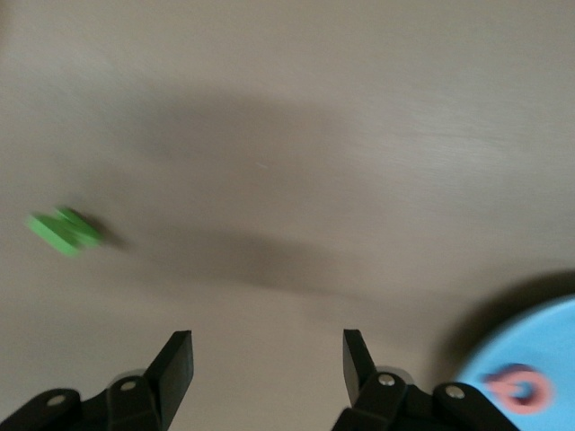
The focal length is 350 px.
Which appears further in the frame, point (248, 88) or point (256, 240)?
point (256, 240)

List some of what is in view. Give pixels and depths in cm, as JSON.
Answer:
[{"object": "blue plate", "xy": [539, 347], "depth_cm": 21.8}, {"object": "green letter", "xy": [64, 231], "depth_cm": 21.6}]

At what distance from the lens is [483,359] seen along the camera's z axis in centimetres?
20.3

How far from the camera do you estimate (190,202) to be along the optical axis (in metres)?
0.22

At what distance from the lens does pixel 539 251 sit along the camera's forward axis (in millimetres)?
210

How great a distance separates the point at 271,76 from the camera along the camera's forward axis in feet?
0.66

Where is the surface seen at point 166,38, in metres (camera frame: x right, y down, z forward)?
(-0.071, -0.104, 0.199)

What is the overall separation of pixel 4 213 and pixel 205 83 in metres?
0.17

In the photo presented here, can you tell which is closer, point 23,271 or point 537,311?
point 537,311

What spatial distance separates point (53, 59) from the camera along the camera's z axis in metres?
0.21

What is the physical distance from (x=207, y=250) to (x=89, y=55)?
0.449ft

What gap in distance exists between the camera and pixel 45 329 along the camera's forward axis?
251 millimetres

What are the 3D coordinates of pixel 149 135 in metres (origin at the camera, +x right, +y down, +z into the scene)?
(-0.086, -0.050, 0.213)

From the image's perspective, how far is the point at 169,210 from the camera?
0.22 m

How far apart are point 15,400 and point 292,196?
269 mm

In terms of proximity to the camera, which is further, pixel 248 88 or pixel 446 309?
pixel 446 309

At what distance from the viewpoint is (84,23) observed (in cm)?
20.1

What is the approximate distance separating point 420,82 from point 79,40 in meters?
0.20
